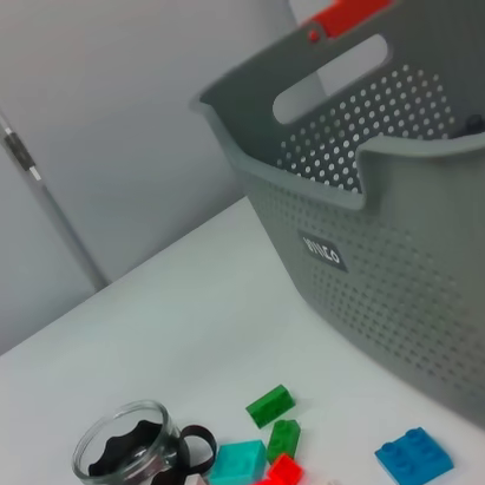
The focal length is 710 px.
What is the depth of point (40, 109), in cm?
78.7
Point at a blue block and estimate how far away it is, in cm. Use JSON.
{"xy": [415, 458], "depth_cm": 39.9}
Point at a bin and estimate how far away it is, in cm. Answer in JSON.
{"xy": [420, 248], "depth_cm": 32.9}
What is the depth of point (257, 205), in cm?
54.5
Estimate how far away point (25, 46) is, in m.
0.762
